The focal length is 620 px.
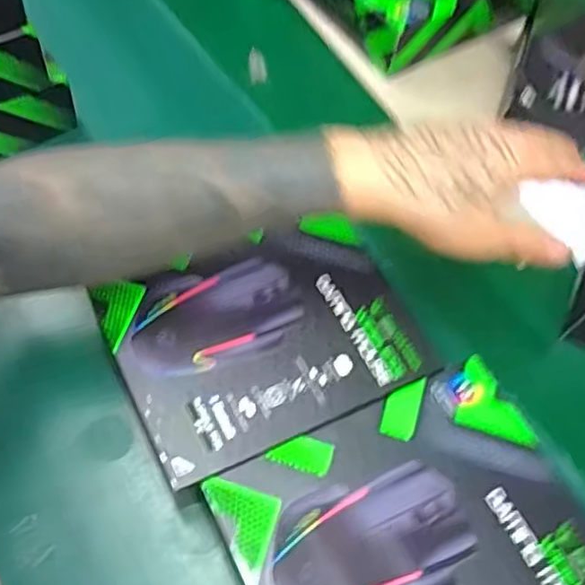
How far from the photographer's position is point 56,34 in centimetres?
75.3

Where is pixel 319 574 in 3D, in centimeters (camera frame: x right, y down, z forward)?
(1.3, 14.7, 32.0)

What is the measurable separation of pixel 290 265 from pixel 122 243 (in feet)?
0.419

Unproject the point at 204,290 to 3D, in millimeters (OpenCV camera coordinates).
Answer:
(-59, -1, 396)

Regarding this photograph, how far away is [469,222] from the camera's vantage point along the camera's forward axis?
35.1 centimetres

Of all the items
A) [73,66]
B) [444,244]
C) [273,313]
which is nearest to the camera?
[444,244]

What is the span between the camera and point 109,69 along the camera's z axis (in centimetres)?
80.3

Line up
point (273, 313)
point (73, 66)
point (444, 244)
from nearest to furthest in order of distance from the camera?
point (444, 244) < point (273, 313) < point (73, 66)

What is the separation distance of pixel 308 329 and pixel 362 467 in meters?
0.090

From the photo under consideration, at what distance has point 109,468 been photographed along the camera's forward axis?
38.8 cm

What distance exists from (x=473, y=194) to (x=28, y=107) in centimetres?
34.4

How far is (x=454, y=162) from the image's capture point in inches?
13.53

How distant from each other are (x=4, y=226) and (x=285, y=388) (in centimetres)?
18.4

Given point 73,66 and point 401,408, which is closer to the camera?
point 401,408

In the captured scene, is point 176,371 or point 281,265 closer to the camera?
point 176,371

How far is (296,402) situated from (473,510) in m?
0.110

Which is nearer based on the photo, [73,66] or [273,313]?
[273,313]

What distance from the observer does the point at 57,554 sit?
0.357 m

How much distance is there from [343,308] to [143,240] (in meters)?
0.141

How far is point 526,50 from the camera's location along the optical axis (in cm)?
57.8

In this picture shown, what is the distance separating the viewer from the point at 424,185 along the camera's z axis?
34.2 cm

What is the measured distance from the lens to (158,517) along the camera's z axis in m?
0.375

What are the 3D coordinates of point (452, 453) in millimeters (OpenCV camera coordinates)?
(87, 92, 362)
